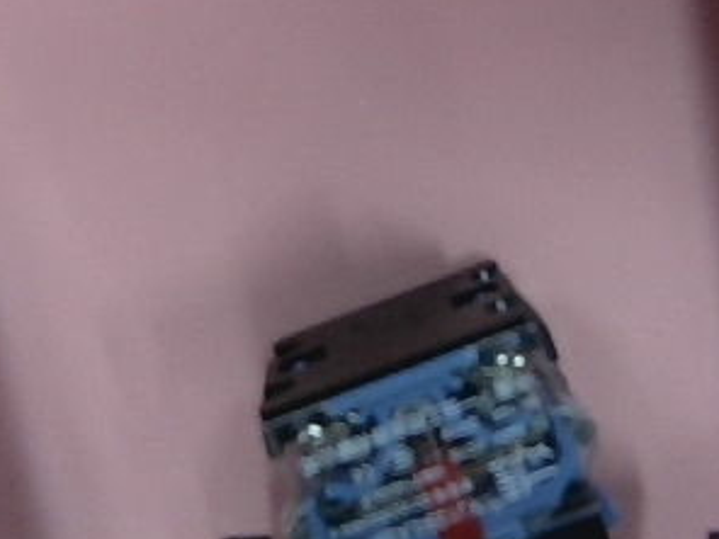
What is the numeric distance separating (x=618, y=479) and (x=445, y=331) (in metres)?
0.046

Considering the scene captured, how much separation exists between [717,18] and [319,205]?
58mm

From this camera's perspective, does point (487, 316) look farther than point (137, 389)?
No

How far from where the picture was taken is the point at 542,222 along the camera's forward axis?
151 mm

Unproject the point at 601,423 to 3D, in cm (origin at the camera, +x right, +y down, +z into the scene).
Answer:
(3.4, 2.2, 15.9)

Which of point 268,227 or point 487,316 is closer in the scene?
point 487,316

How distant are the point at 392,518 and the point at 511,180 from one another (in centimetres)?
4.8

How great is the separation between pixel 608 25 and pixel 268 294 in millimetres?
57

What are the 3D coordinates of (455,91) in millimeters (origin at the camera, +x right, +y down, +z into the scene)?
(13, -23, 146)

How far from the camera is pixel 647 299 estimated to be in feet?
0.507

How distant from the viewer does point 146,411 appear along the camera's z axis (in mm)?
156

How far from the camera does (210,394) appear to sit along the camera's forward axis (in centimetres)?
15.6

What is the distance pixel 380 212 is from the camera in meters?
0.150

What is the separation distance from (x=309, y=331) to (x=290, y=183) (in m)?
0.020

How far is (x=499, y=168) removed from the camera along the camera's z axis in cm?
14.9

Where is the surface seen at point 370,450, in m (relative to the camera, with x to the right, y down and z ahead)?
(0.001, 0.020, 0.128)

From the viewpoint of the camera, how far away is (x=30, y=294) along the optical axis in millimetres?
151

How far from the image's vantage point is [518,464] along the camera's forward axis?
128mm

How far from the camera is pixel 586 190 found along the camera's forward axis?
15.0 cm

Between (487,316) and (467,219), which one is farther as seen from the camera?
(467,219)

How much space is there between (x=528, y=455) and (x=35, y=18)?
3.18 inches
